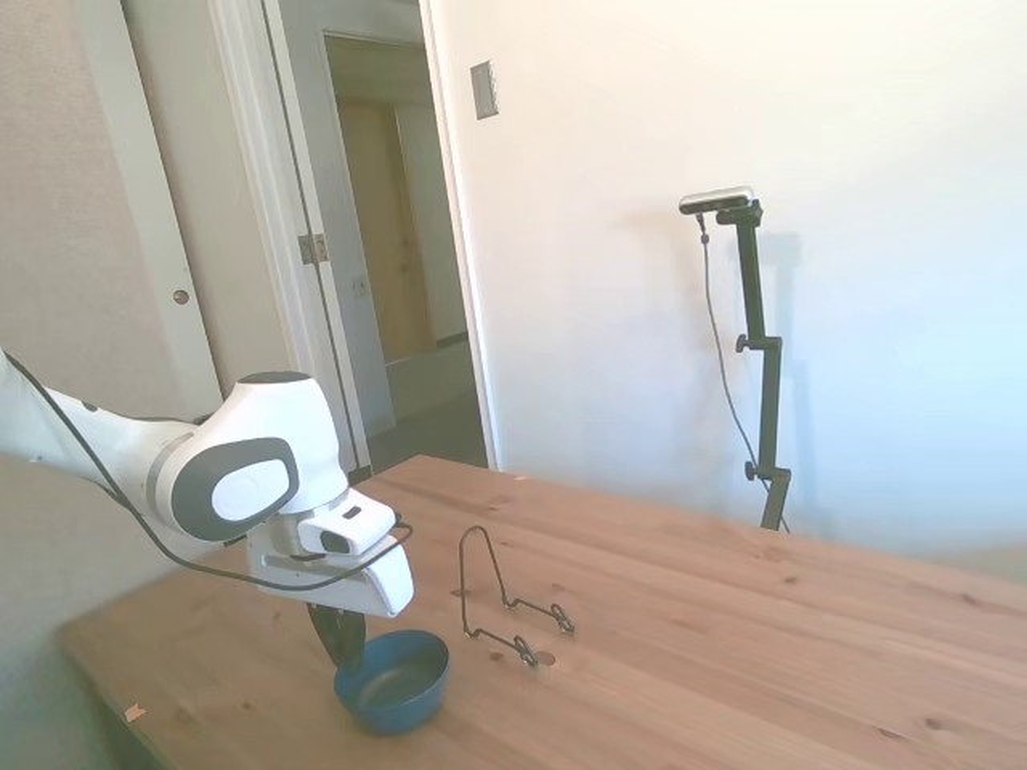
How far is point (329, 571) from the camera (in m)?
0.656
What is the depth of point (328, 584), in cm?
65.9
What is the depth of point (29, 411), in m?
0.511
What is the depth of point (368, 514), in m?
0.637
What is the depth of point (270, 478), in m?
0.561
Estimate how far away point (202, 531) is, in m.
0.533
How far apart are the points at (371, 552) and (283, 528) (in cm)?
9.0
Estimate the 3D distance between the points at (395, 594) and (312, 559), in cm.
9.4
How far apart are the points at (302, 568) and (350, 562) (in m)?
0.085
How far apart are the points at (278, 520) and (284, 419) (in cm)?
10.6
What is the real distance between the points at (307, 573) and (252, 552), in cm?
7.6
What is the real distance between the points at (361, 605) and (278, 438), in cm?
19.8
